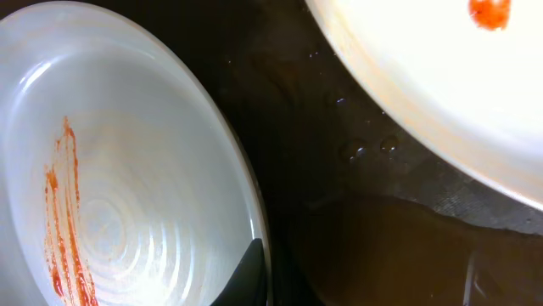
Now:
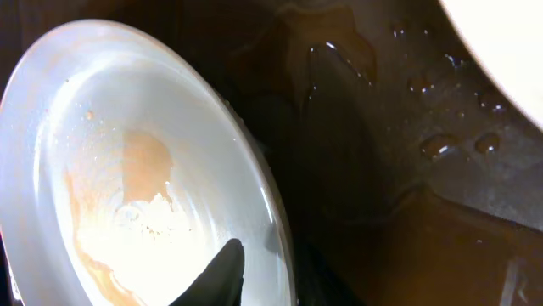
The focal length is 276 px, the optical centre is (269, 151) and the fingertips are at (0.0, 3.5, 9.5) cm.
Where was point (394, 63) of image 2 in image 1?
[312, 80]
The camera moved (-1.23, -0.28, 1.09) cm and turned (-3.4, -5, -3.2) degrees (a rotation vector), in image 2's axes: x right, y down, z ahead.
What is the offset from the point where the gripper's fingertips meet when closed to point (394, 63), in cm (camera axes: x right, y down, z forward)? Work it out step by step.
In image 1: (312, 80)
Lens distortion: small
Corrected for the turn = (312, 80) rotated by (3.4, 5, 3.2) degrees = (343, 64)
Shift in x = 343 − 394 = -51 px
Pixels from centre = 343 − 269 = 74 px
Depth = (focal length × move right − pixels from centre × move ahead) / shift = (276 × (-1.23) − 74 × 1.09) / (-51) = (-339.48 − 80.66) / (-51) = -420.14 / (-51) = 8.2 cm
Right of the camera = (x − centre x) × depth / focal length = (394 − 269) × 8.2 / 276 = 3.7 cm
Down from the camera = (y − centre y) × depth / focal length = (63 − 151) × 8.2 / 276 = -2.6 cm
Offset = (right, down, depth) − fingertips = (3.7, -2.6, 8.2) − (0.0, 3.5, 9.5) = (3.7, -6.1, -1.3) cm
If I closed now, would that point be between the fingertips? no
